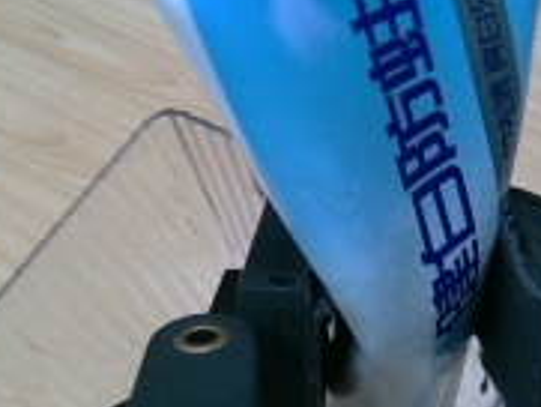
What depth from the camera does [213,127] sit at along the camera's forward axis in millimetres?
164

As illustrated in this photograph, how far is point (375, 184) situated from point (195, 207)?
12.3 centimetres

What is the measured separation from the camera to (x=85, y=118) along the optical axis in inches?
14.41

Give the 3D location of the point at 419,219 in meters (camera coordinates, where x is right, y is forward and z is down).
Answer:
(0.018, 0.074, 0.002)

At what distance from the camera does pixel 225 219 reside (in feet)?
0.628

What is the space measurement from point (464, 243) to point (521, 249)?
1.1 cm

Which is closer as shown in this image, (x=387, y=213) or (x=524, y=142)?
(x=387, y=213)

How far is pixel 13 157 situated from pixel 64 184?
0.135ft

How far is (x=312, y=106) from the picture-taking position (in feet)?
0.219

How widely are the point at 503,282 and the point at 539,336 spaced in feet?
0.035

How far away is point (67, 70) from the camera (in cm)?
39.7

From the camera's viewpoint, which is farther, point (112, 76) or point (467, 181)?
point (112, 76)

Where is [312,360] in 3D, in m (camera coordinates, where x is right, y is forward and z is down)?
(0.005, 0.078, 0.019)

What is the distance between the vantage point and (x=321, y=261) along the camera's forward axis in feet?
0.248

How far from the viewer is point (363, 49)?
6.6 centimetres

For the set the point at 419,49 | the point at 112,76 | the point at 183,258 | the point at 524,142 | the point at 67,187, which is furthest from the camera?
the point at 112,76

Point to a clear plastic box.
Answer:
[94,273]

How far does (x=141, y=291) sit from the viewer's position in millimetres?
190
